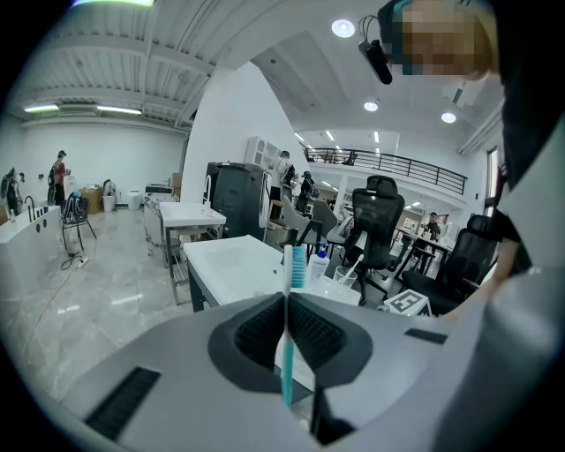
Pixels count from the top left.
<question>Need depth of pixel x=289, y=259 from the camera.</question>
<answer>Around 11 centimeters</answer>
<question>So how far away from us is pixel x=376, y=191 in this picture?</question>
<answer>Around 93 centimeters</answer>
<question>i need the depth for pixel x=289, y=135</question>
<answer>Around 334 centimeters</answer>
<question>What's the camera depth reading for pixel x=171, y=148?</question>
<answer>Around 287 centimeters</answer>
